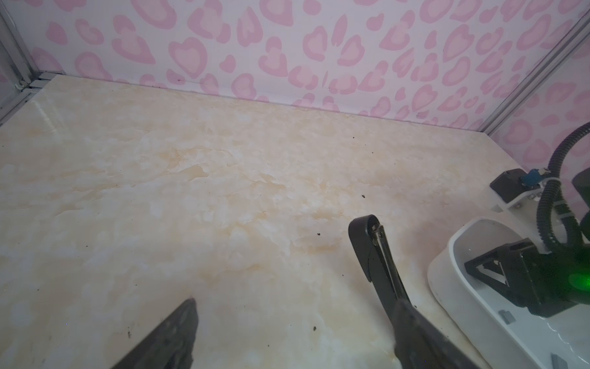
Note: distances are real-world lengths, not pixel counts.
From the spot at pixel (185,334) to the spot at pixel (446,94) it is 78 centimetres.
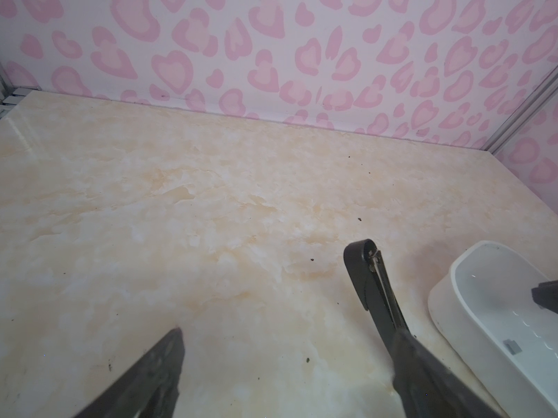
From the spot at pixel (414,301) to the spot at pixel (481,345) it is 8 centimetres.
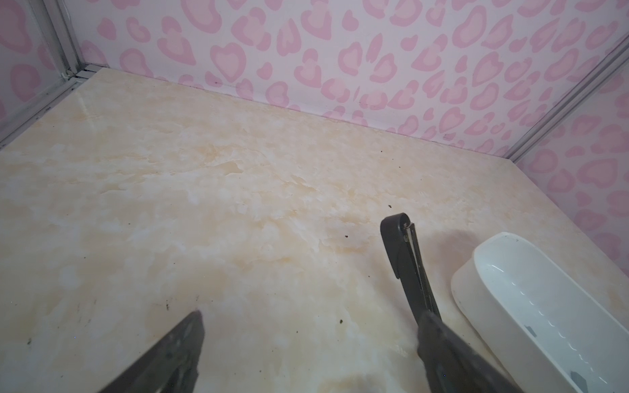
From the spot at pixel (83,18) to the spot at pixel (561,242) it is 106 centimetres.
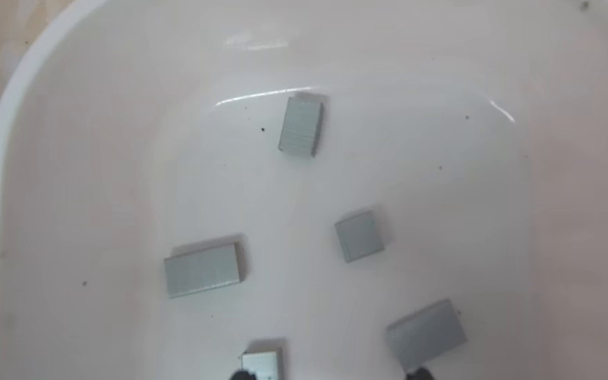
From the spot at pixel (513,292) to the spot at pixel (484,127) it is 5 centimetres.
